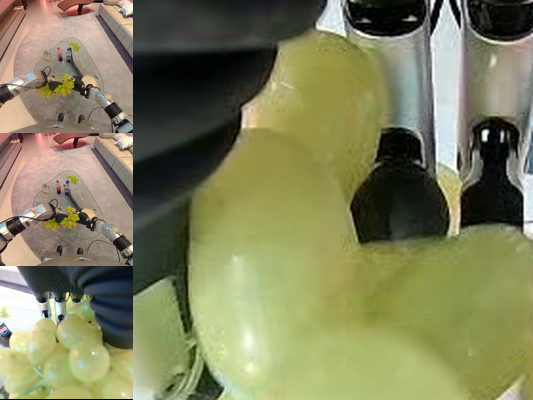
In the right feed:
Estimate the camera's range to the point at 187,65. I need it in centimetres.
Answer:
Its depth is about 6.1 cm.
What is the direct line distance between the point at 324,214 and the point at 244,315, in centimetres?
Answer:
Best guess: 1.6 cm.
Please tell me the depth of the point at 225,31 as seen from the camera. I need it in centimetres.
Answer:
Looks like 5.8 cm.
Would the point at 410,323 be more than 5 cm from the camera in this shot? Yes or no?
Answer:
Yes
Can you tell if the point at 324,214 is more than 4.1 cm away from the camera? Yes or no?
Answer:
Yes
